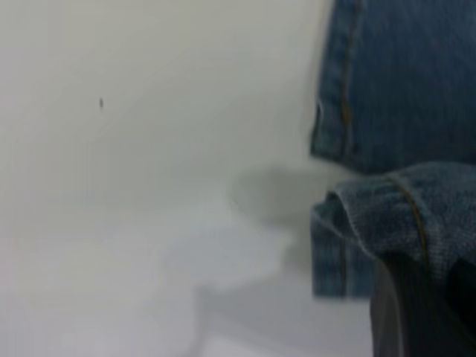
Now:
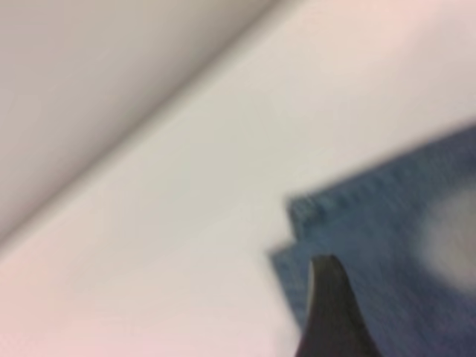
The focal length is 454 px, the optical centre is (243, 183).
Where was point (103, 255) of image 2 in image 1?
out of view
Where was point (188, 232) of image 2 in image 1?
out of view
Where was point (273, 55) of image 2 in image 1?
out of view
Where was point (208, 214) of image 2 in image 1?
out of view
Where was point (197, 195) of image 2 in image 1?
out of view
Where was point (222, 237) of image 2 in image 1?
out of view
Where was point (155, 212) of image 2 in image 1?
out of view
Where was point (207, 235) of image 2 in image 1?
out of view
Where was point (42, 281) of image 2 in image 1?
out of view
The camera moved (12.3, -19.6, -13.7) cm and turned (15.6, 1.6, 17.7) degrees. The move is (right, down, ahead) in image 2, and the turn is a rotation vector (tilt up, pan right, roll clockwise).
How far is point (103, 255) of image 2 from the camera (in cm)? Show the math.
Same point in image 1: out of view, so can't triangulate
Depth by eye ≈ 50.6 cm
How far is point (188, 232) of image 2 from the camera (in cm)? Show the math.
Same point in image 1: out of view, so can't triangulate
Depth by eye ≈ 46.8 cm
